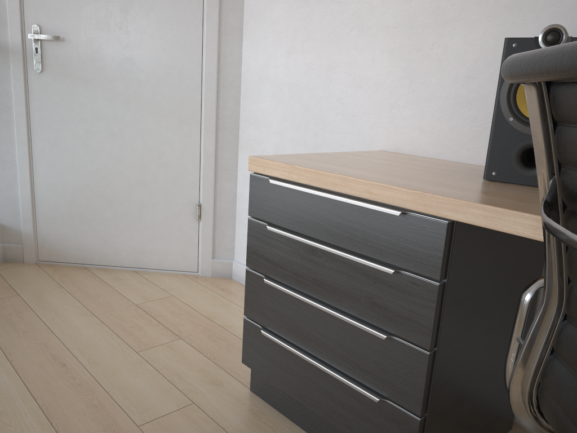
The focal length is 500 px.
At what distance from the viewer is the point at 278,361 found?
1398 millimetres

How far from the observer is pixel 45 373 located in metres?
1.61

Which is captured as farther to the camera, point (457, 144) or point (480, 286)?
point (457, 144)

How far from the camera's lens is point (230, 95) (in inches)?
92.0

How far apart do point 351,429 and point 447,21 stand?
47.9 inches

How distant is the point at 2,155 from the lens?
2451 mm

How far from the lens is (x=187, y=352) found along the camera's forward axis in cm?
180

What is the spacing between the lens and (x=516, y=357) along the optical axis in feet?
2.69

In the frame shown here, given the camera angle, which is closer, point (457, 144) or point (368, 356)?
point (368, 356)

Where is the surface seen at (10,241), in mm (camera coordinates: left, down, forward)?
(1418, 128, 2554)

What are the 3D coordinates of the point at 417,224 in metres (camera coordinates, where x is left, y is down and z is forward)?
(-0.26, 0.02, 1.01)

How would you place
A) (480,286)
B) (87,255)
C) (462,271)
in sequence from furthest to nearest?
(87,255) > (480,286) > (462,271)

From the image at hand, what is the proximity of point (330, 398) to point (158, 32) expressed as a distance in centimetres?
180

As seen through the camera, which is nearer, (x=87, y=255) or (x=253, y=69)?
(x=253, y=69)

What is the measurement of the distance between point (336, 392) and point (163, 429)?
1.68ft

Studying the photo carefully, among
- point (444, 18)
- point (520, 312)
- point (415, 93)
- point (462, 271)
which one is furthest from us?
point (415, 93)

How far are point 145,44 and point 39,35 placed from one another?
47 cm

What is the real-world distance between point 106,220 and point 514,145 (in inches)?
77.8

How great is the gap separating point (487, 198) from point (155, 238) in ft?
6.16

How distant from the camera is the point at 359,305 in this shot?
1.15 m

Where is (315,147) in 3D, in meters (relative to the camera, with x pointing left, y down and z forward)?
(-0.11, -0.28, 2.02)

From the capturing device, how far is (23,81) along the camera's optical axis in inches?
92.7

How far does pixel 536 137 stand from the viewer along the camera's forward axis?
2.25 ft
